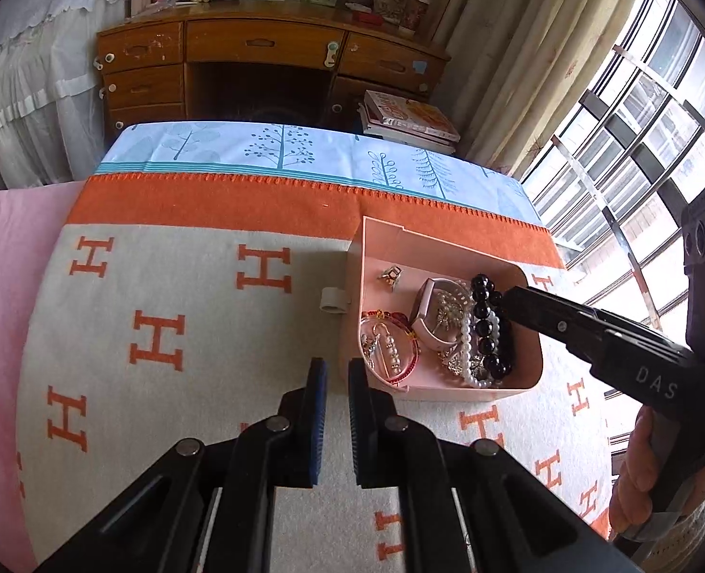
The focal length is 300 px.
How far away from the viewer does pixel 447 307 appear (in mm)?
256

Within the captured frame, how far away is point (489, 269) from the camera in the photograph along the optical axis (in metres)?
0.274

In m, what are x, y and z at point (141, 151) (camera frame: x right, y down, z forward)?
(-0.262, -0.170, 0.270)

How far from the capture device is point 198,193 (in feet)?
0.858

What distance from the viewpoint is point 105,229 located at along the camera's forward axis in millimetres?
212

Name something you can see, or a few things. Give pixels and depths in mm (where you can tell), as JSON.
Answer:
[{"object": "white pearl strand", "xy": [466, 342]}, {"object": "wooden desk", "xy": [265, 42], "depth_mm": 639}, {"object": "grey blanket", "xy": [193, 292], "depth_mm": 214}, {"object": "red cord bracelet", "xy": [394, 349]}, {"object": "black bead bracelet", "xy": [488, 320]}, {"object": "pink tray", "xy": [447, 392], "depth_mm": 194}]

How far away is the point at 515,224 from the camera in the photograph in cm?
38.6

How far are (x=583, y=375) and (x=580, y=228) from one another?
58.31 inches

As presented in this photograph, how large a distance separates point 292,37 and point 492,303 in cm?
90.1

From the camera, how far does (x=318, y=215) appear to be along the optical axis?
0.941ft

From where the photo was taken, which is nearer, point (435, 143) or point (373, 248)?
point (373, 248)

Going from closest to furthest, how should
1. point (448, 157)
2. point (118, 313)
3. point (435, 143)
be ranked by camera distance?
point (118, 313) → point (448, 157) → point (435, 143)

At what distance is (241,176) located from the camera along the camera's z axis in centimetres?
28.5

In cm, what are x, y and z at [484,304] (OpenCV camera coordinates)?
(11.3, 1.6, 23.6)

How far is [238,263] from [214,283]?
0.028m

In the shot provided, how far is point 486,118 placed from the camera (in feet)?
1.986

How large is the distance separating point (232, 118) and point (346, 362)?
1.167 meters

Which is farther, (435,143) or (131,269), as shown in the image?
(435,143)
